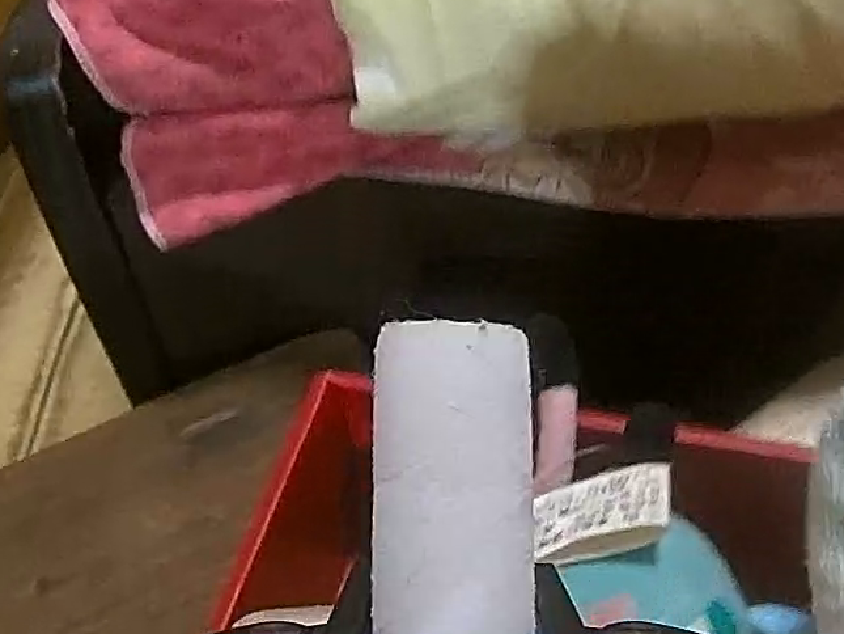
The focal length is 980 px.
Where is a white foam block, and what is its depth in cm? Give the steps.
Pixel: (456, 501)
Edges: (372, 592), (535, 588)
Apparent size = √((535 - 372)² + (592 - 588)²) = 163 px
True size ≈ 1.8 cm
Depth = focal length · true size / apparent size = 980 · 1.8 / 163 = 10.8 cm
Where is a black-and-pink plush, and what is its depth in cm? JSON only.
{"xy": [559, 376], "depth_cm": 26.8}
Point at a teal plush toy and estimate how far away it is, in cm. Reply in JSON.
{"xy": [661, 578], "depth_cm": 22.4}
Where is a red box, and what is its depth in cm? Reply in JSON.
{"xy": [300, 472], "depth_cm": 27.2}
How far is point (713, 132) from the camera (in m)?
0.325
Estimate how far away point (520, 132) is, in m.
0.316
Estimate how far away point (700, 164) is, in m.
0.333
